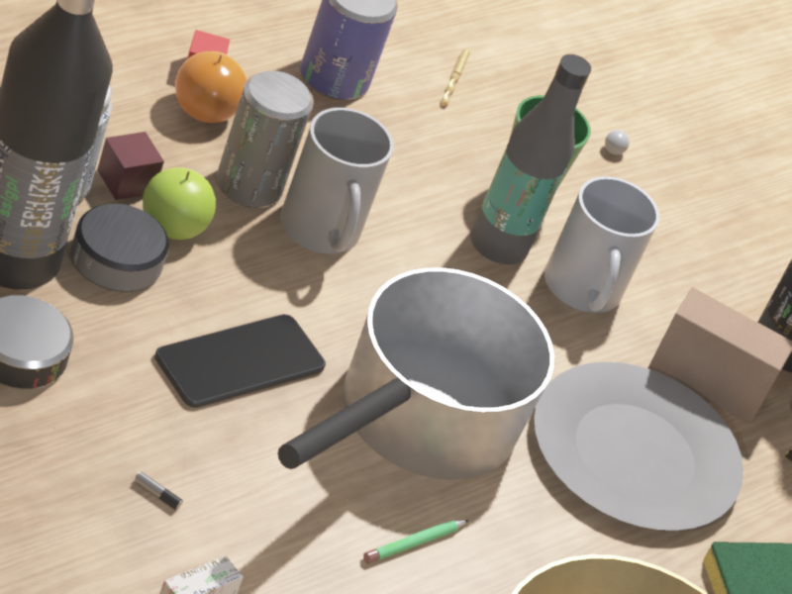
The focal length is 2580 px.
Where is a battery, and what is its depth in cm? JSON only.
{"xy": [158, 490], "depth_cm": 215.0}
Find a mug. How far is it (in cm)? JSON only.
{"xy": [336, 180], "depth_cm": 236.1}
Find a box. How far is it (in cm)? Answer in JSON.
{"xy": [721, 354], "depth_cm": 239.1}
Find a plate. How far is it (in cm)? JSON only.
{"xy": [639, 445], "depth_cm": 235.6}
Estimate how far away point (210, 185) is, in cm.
237.1
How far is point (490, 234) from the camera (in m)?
2.467
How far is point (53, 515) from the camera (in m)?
2.113
